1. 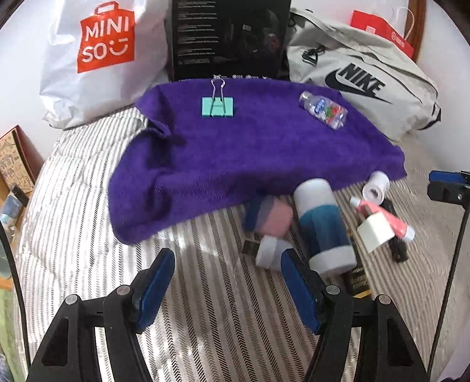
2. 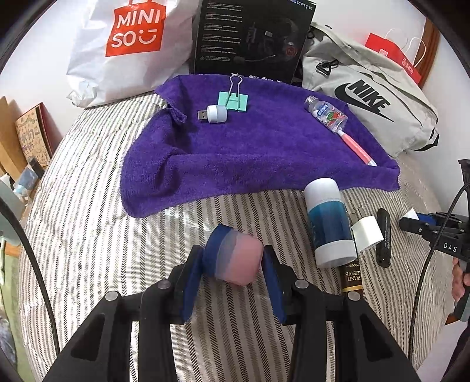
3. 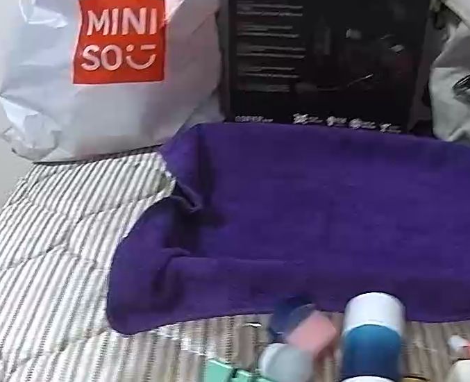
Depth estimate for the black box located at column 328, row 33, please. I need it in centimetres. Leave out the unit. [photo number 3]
42.0
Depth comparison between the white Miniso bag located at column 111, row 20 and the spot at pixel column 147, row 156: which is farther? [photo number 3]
spot at pixel column 147, row 156
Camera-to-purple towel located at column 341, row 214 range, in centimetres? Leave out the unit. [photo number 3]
33.9
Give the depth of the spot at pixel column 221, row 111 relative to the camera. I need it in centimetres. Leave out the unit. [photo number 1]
23.8
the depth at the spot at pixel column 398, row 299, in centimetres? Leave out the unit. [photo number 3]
24.3
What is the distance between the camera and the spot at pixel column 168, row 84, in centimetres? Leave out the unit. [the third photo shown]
40.8
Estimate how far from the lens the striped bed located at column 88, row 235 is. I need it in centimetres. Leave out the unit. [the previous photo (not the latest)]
11.9
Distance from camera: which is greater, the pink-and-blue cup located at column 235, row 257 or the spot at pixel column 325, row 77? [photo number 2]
spot at pixel column 325, row 77
